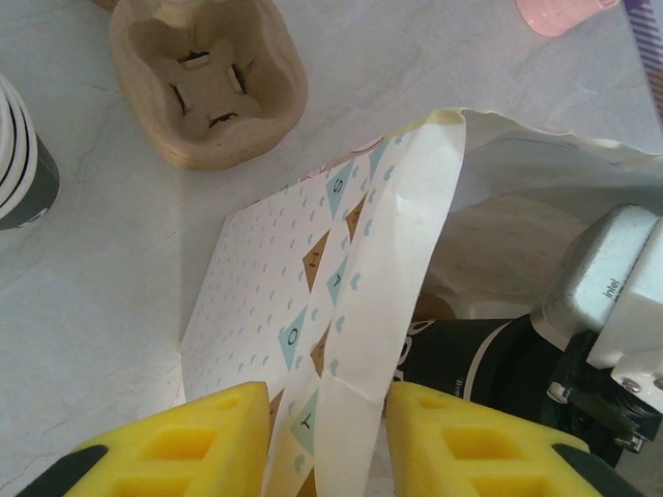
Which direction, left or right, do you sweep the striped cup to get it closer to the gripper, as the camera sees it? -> right
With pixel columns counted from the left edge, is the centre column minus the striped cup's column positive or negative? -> positive
